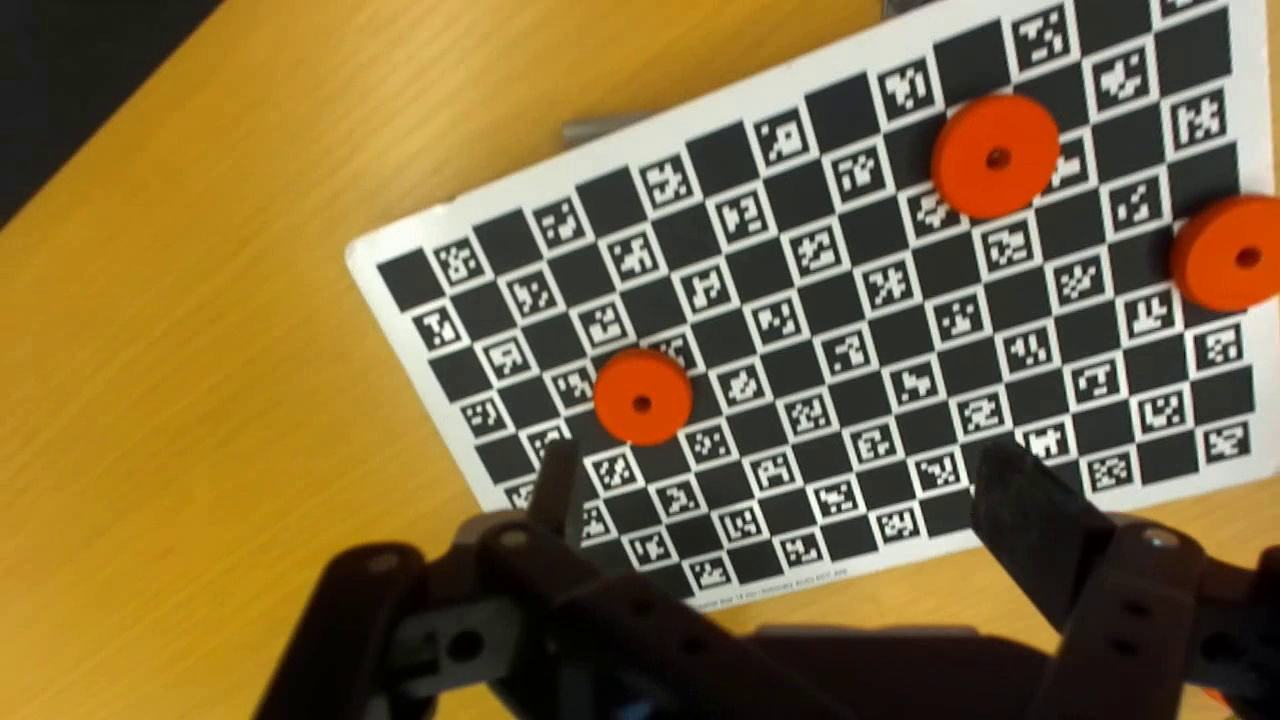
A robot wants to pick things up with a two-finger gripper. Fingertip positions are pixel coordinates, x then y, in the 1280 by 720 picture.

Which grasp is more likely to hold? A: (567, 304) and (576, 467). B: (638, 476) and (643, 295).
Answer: B

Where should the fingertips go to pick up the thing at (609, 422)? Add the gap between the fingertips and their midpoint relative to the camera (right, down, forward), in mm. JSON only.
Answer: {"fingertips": [[566, 377], [720, 404]], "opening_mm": 59, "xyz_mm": [0, 10, 277]}

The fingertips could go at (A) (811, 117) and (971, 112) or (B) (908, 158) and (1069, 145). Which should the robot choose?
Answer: B

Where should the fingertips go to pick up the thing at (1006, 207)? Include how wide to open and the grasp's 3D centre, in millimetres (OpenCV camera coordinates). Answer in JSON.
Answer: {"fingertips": [[936, 238], [1045, 60]], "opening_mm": 59, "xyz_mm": [109, -67, 232]}

